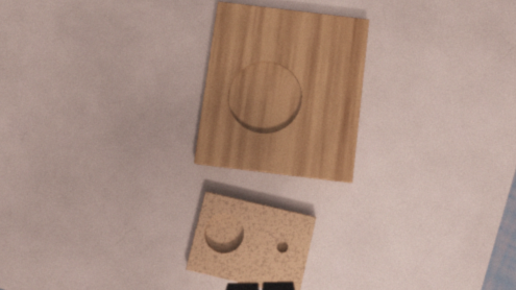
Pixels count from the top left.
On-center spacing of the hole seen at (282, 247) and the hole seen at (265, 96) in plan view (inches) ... 3.6
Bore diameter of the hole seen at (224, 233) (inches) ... 0.9
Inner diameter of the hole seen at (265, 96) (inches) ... 1.8
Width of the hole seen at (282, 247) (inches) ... 0.3
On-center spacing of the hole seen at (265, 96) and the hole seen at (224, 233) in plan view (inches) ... 3.4
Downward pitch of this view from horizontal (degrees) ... 82
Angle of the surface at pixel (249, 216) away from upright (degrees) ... 90
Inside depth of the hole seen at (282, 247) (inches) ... 0.2
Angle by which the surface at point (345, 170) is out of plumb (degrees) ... 90
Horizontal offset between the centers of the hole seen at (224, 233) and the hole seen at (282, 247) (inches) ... 1.4
